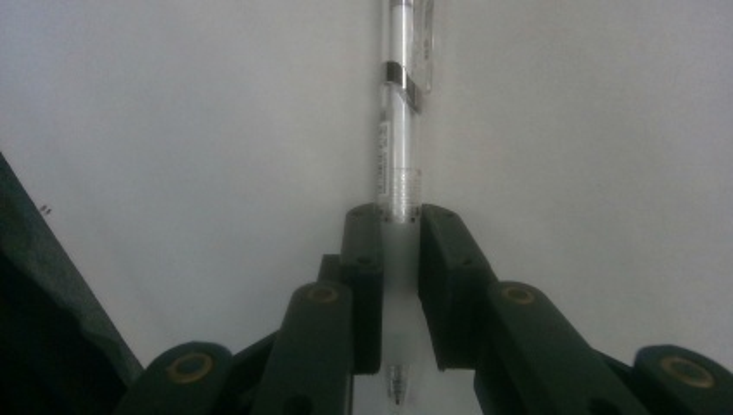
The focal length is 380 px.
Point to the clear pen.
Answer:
[400, 130]

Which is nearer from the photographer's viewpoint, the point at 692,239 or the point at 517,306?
the point at 517,306

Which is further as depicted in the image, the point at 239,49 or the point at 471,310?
the point at 239,49

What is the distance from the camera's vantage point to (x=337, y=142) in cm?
11.1

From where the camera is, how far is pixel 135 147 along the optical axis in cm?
11.0

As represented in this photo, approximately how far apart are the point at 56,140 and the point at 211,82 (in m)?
0.049

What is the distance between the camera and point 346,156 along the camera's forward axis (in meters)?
0.111

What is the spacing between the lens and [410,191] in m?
0.092

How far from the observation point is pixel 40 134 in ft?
0.360

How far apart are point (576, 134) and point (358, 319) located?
0.087m

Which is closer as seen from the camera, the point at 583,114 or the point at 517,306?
the point at 517,306

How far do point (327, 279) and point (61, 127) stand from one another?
9.7 cm

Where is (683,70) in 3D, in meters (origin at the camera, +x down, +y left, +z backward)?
(-0.041, -0.096, -0.112)

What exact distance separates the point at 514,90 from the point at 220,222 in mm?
96

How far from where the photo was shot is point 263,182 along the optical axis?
111 millimetres

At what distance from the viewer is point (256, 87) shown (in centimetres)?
11.1

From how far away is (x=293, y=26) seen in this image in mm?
110

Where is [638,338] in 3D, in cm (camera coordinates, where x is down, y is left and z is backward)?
(4.0, -8.3, -11.3)
